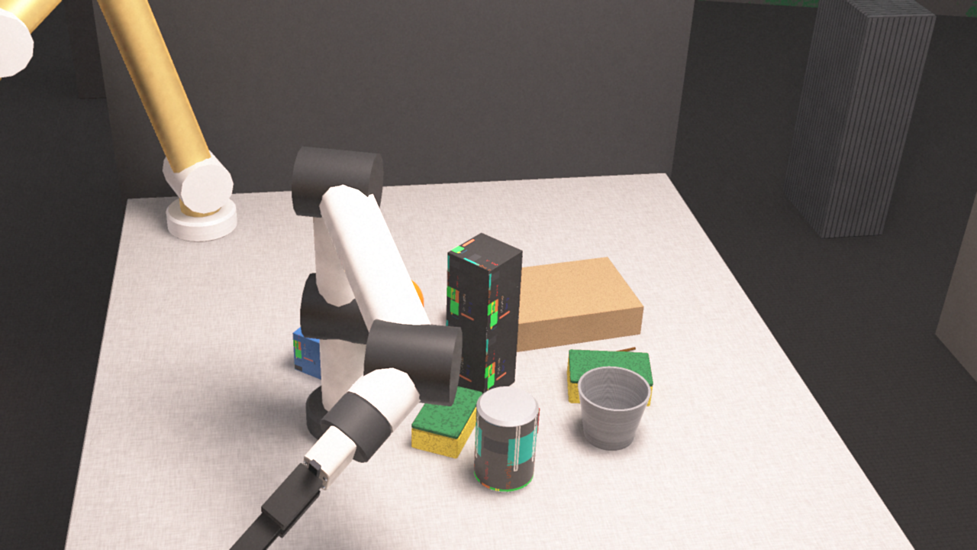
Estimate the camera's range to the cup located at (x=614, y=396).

1.51 m

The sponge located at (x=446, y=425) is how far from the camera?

1.45 m

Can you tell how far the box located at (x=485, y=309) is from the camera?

1.47 m

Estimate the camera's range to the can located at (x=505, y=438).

1.35 m

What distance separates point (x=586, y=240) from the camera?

1.93 m

